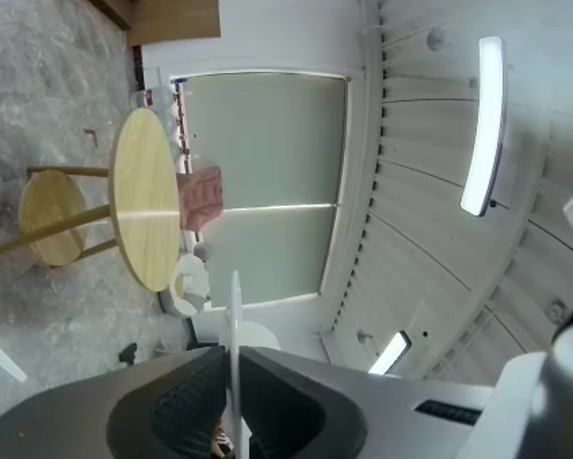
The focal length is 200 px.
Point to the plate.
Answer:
(237, 347)

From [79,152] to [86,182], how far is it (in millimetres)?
196

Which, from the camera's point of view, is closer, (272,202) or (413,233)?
(413,233)

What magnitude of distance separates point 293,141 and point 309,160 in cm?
33.4

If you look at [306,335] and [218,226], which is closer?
[218,226]

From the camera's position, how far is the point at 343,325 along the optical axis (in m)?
3.585

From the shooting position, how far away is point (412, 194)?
7.128ft

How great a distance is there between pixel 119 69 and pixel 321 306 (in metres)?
4.415

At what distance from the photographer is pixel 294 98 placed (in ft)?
7.716

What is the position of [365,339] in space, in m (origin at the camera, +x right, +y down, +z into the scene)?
(1.039, 1.333, 2.395)

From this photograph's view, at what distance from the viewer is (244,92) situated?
2142 millimetres

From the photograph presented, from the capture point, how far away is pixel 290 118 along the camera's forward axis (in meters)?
2.433

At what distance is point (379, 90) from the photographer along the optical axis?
2319 mm

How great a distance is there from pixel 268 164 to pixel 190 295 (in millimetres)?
2013

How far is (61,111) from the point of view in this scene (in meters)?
0.616

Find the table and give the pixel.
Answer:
[144,197]

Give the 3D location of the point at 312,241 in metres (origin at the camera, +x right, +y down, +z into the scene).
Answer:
(0.402, 0.187, 3.251)

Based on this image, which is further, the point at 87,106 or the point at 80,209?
the point at 87,106

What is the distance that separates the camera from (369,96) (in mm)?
2321
